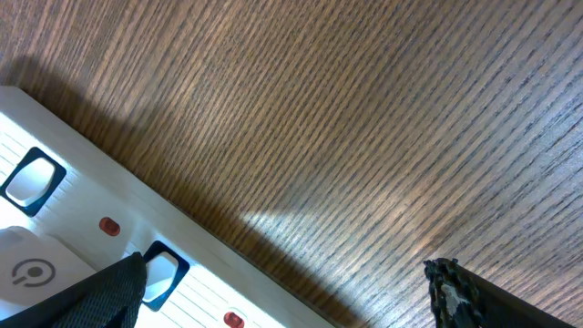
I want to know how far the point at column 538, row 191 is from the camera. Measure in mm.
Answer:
Around 94 millimetres
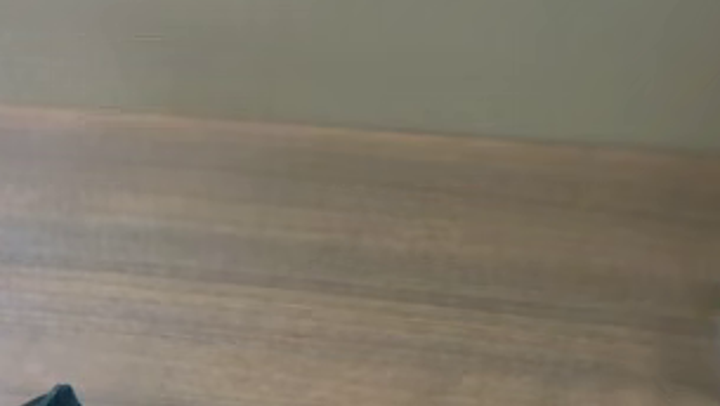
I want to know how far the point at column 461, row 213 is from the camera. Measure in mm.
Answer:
Around 523 millimetres
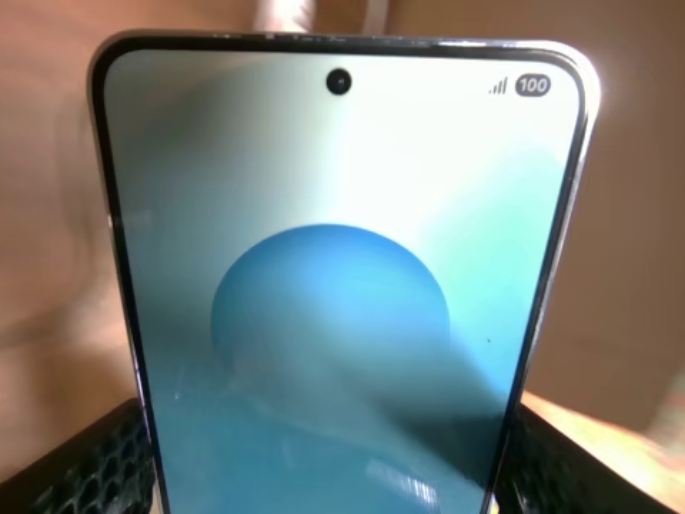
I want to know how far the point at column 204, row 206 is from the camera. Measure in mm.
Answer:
Around 73 millimetres
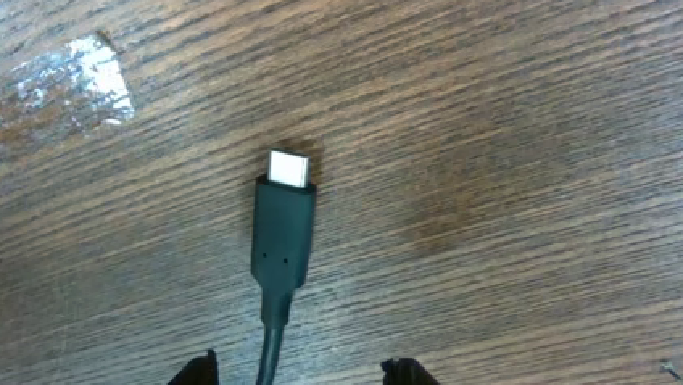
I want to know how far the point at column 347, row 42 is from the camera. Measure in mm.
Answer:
Around 96 millimetres
